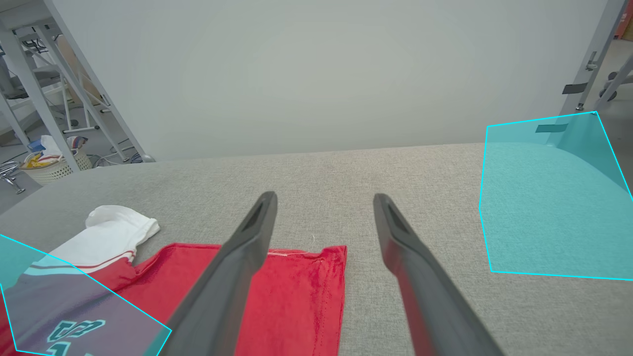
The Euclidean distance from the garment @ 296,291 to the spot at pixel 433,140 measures 533 mm.
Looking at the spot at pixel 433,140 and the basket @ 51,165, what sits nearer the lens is the spot at pixel 433,140.
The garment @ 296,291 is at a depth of 225 mm.
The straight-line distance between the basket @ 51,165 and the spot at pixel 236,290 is 1718 mm.
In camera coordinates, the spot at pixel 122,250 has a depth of 293 mm.
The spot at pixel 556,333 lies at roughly 175 mm from the camera.
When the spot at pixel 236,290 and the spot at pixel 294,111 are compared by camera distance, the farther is the spot at pixel 294,111.
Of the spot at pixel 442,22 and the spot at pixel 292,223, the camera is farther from the spot at pixel 442,22.
